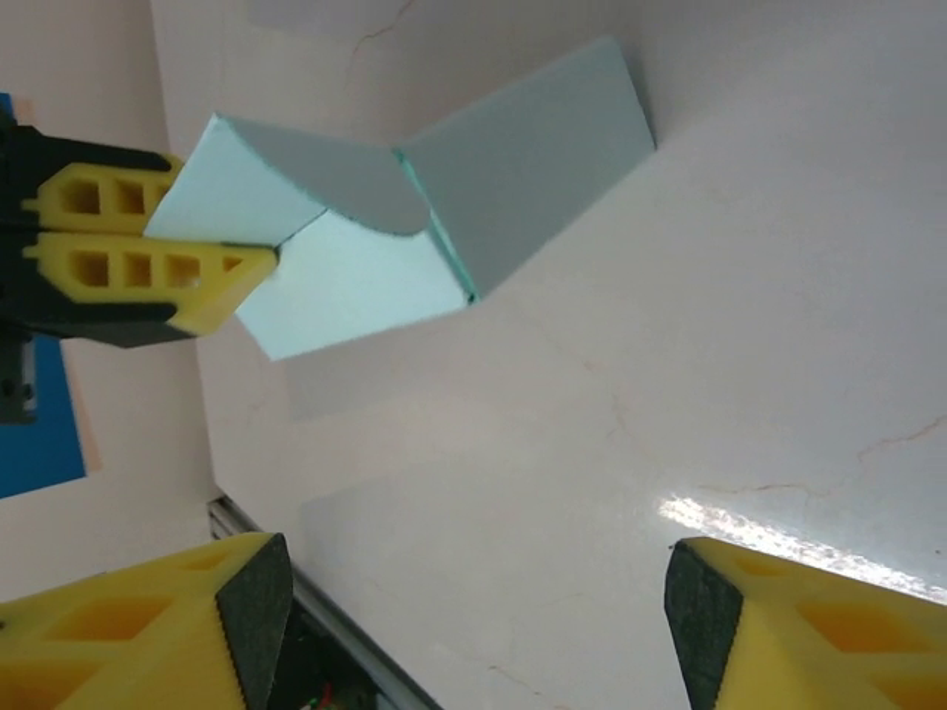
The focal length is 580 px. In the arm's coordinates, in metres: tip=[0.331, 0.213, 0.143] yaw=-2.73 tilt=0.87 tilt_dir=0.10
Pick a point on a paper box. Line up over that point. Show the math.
Paper box: at (429, 222)
Going straight down, the gripper lands at: (798, 402)
Offset right in the image ≈ -0.048 m
Offset up in the image ≈ 0.053 m
Image right, in the arm's axes = (cos(yaw), sin(yaw)) = (cos(-2.73), sin(-2.73)) = (-0.916, -0.400)
Image up, in the arm's axes = (-sin(yaw), cos(yaw)) = (0.400, -0.916)
Move = offset right × image right + offset up × image up = -0.048 × (-0.916, -0.400) + 0.053 × (0.400, -0.916) = (0.065, -0.029) m
New position = tip + move = (0.331, 0.213) + (0.065, -0.029) = (0.396, 0.184) m
Length of the move = √(0.065² + (-0.029)²) = 0.071 m
Lined up before the move (within 0.02 m)? 0.071 ≥ 0.02, so no
